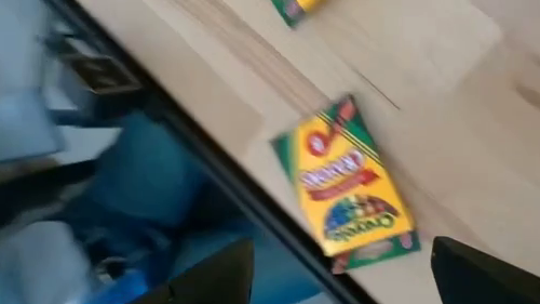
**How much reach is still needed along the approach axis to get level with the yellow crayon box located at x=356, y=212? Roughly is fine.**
13 centimeters from the fingertips.

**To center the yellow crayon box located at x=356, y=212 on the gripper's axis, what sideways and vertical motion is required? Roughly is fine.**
You'd move 2 centimeters to the right and 4 centimeters down.

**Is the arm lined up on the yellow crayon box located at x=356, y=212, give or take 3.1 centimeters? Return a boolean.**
False

